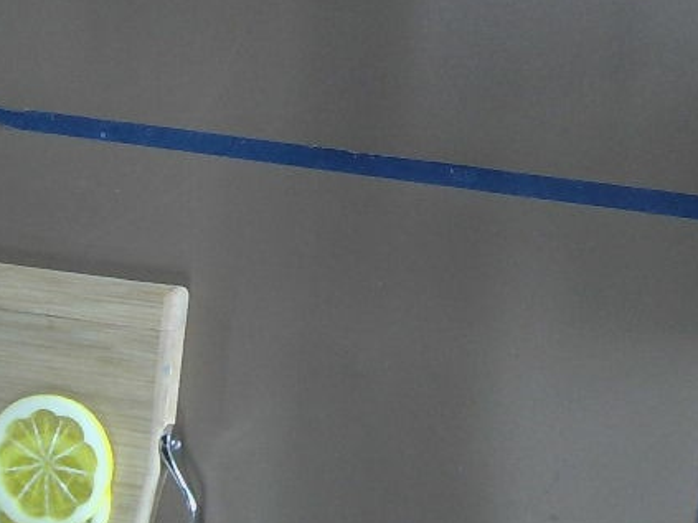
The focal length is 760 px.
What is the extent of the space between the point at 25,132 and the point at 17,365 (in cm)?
10.7

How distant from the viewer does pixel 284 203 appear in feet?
1.122

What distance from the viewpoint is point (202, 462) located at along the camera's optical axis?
0.355m

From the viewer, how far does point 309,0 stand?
33.5cm

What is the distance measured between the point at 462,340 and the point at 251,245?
0.103 meters

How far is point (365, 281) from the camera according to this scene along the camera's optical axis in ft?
1.105

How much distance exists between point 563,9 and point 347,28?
0.094m

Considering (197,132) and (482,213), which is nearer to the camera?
(482,213)

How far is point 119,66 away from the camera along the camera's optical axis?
1.160 feet

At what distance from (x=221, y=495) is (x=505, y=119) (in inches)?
8.26

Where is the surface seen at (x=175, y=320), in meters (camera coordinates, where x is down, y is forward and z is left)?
(0.026, 0.344, 0.076)

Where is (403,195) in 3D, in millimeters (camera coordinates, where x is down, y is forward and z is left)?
(-29, 332, -24)

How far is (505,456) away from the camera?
330 mm

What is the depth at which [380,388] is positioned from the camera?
0.338m

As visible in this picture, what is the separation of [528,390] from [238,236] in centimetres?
14.4

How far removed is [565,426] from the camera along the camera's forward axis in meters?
0.324

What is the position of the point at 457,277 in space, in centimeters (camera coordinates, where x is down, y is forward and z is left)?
(0.7, 32.9, -4.7)

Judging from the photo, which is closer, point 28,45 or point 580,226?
point 580,226

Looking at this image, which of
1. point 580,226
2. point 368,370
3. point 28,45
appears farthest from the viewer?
point 28,45

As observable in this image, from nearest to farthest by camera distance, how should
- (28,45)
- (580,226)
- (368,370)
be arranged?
(580,226), (368,370), (28,45)

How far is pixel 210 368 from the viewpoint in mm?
352

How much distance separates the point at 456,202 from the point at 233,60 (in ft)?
0.391
